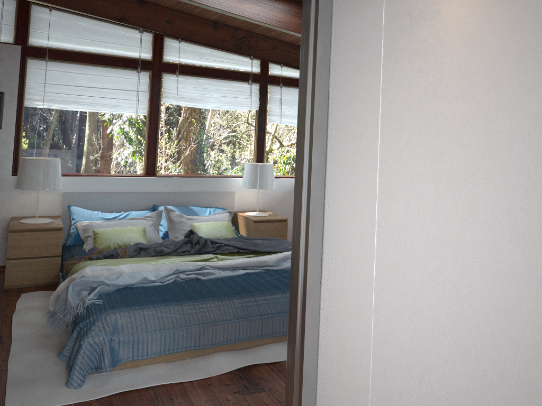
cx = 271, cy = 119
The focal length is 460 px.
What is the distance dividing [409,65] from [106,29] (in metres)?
4.55

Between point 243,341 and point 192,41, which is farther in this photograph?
point 192,41

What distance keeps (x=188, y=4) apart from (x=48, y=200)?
8.32ft

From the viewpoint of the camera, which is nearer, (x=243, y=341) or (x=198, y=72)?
(x=243, y=341)

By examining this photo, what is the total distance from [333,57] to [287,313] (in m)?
2.30

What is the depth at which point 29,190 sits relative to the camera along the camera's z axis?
456 cm

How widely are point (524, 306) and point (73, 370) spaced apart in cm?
244

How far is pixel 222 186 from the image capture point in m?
5.47

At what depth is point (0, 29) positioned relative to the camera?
455 centimetres

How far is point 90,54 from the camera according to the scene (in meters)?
4.97

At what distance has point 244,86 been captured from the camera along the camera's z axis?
18.9 ft

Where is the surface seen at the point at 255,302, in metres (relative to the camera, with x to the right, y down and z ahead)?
(-0.11, 1.23, 3.11)

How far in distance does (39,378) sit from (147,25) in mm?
3744

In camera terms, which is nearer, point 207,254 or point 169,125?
point 207,254

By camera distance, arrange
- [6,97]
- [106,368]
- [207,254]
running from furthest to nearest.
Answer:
[6,97], [207,254], [106,368]

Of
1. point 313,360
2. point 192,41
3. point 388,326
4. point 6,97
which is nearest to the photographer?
point 388,326

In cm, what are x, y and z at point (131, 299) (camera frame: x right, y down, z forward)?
(-90, 116, 296)

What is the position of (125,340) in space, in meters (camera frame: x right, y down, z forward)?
(-0.83, 1.26, 2.62)

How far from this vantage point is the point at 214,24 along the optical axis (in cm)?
565

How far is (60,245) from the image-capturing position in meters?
4.09

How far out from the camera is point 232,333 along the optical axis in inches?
115

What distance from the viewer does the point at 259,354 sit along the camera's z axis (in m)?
2.91

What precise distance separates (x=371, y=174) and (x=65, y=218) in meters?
4.29
